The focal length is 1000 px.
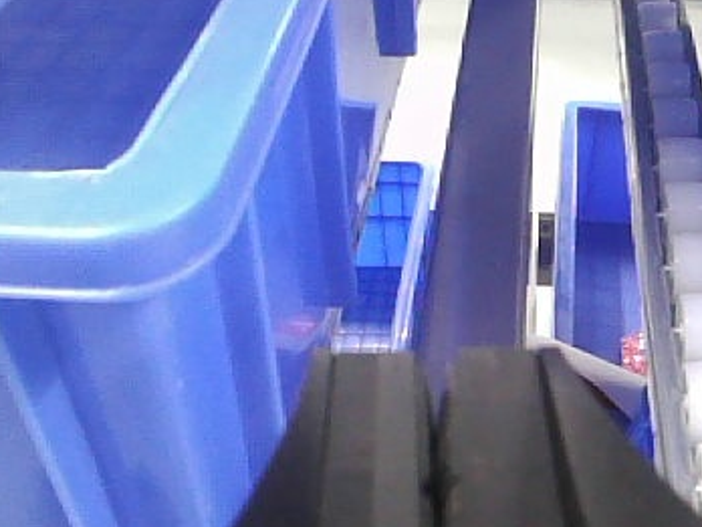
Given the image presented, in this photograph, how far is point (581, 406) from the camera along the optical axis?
0.332 ft

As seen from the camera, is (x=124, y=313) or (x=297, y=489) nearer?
(x=297, y=489)

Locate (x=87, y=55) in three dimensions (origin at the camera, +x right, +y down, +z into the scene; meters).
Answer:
(-0.149, -0.119, 0.572)

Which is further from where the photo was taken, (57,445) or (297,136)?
(297,136)

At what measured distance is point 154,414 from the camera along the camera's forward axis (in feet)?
0.716

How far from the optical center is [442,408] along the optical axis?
0.342ft

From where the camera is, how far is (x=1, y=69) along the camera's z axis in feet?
1.865

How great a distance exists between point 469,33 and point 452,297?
8.48 inches

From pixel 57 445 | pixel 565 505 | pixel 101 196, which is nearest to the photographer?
pixel 565 505

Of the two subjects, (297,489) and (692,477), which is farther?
(692,477)

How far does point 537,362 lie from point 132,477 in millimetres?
149

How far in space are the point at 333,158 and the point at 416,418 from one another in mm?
215

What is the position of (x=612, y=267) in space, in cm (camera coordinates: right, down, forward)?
(31.1, 0.6, 117.9)

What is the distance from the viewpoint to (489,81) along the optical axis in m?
0.494

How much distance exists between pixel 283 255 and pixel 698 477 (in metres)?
0.174

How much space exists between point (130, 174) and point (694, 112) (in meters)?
0.381

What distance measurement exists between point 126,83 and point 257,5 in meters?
0.335

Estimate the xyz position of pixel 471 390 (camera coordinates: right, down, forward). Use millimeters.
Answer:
(12, 13, 105)

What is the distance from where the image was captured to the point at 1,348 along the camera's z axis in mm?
197

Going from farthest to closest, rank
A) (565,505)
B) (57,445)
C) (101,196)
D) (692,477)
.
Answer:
1. (692,477)
2. (57,445)
3. (101,196)
4. (565,505)

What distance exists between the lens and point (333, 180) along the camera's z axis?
314 millimetres

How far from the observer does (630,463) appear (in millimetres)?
91

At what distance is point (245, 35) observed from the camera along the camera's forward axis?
0.216 m
